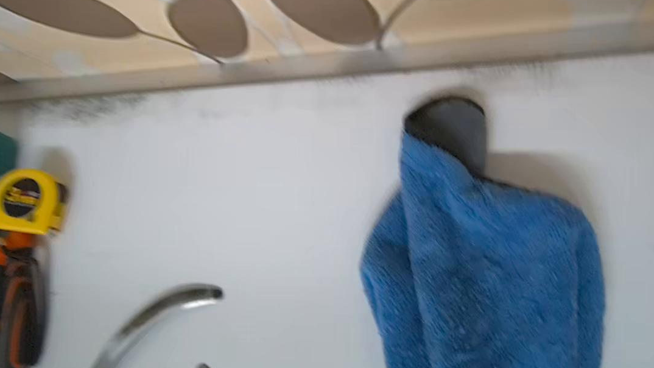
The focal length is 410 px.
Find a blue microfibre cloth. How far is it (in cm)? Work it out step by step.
Pixel: (481, 264)
Edge pixels: (382, 340), (601, 340)
Apparent size = 601 - 382 = 219 px
Physical size ~ 12.8 cm
Depth = focal length * physical size / apparent size = 410 * 12.8 / 219 = 24.0 cm
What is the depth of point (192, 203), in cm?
35.8
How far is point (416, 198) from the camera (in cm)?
26.6
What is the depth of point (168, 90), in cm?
39.7
